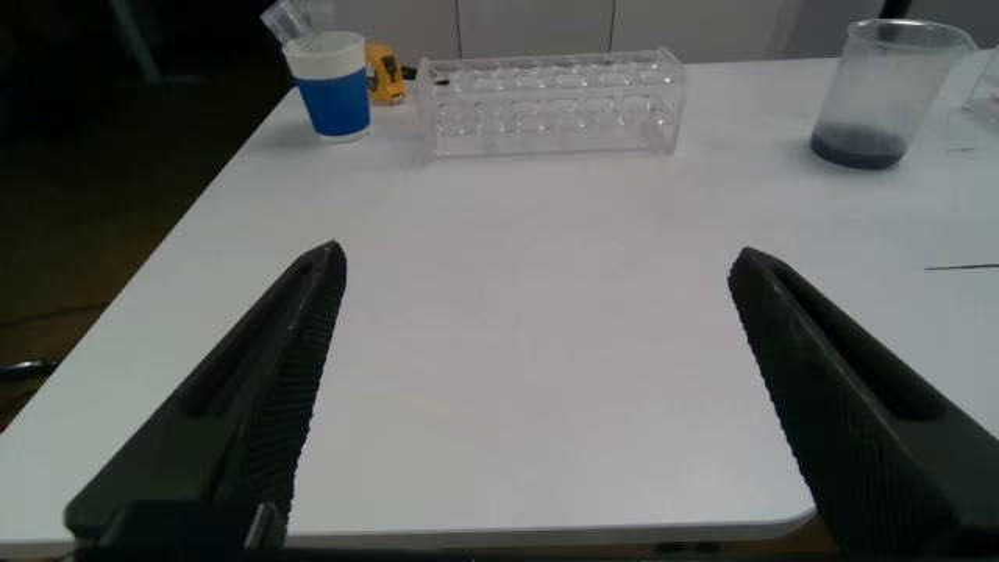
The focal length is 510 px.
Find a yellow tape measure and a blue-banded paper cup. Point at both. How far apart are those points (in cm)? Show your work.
Yellow tape measure: at (386, 86), depth ≈ 58.2 cm
Blue-banded paper cup: at (328, 64), depth ≈ 46.6 cm
Gap in the image plane ≈ 3.8 cm
Depth gap = 58.2 - 46.6 = 11.6 cm
Total distance = sqrt(gap in the image plane^2 + depth gap^2) = sqrt(3.8^2 + 11.6^2) = 12.2 cm
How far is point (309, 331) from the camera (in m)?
0.095
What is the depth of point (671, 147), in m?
0.462
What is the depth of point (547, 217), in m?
0.395
